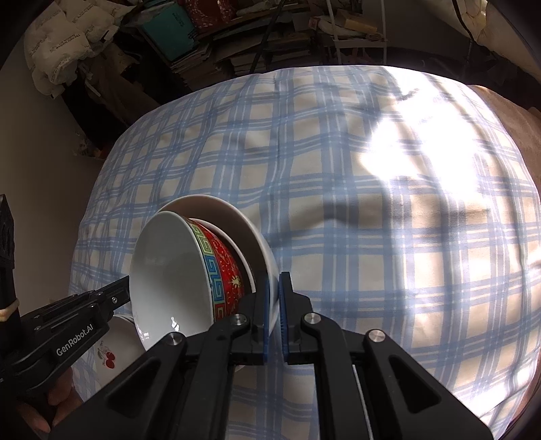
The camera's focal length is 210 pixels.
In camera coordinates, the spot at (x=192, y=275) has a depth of 14.4 cm.
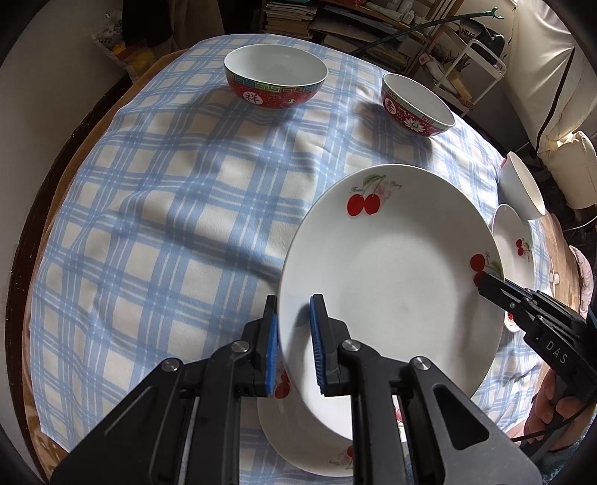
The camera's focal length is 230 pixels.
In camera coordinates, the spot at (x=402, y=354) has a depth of 13.5 cm.
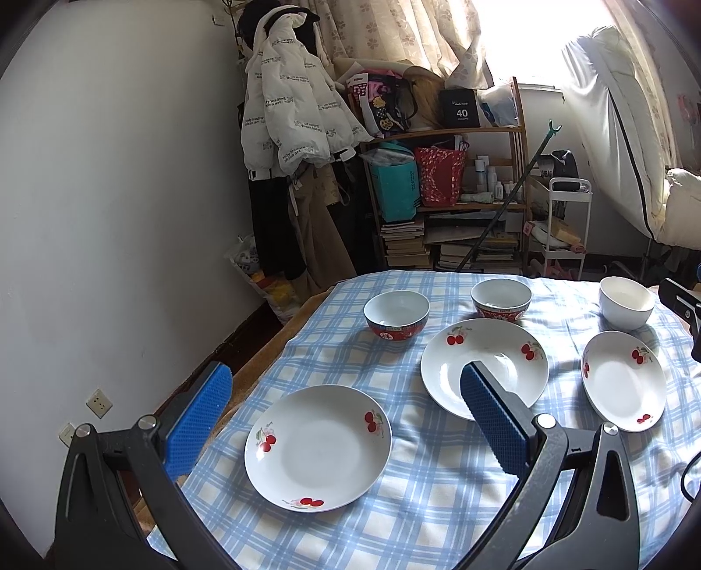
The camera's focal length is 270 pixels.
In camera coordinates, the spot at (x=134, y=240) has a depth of 75.9 cm.
